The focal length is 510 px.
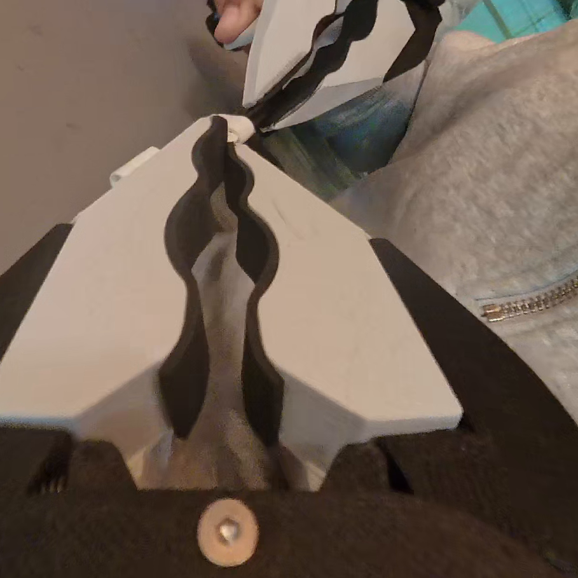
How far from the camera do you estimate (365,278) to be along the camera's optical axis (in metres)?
0.089

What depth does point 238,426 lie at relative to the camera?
0.167 metres

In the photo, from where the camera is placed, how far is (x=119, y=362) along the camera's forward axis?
0.073 metres

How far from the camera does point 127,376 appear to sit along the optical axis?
0.232 ft

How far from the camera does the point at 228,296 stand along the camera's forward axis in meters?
0.197

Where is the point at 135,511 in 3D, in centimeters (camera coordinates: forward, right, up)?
(5.6, -1.6, -2.2)

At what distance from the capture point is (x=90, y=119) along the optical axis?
17.3 cm

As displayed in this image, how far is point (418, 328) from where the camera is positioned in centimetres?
8.2

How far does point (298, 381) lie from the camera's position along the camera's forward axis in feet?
0.242

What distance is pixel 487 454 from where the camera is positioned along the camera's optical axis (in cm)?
6.9

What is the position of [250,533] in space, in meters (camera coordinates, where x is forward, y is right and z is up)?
(0.058, -0.005, -0.024)
